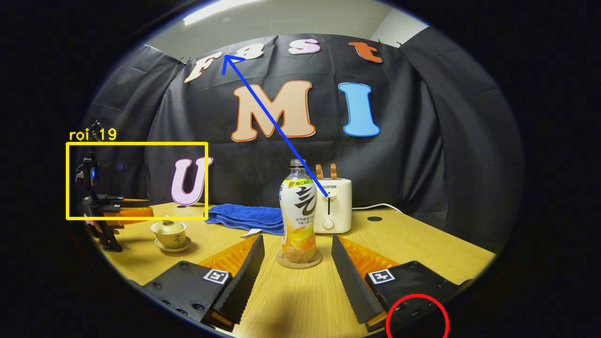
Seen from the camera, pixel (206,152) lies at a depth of 0.712 metres.
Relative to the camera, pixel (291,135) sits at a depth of 0.683 metres.
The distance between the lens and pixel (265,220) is 0.423 metres.
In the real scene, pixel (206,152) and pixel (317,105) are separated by 0.658 metres, point to point.
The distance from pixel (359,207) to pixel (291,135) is 0.488 metres.
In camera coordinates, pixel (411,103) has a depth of 0.644 metres.
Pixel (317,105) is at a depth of 0.686 metres.
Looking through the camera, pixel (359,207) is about 0.607 metres away.
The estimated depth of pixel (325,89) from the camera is 0.684 metres.
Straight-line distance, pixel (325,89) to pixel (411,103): 0.559 metres.
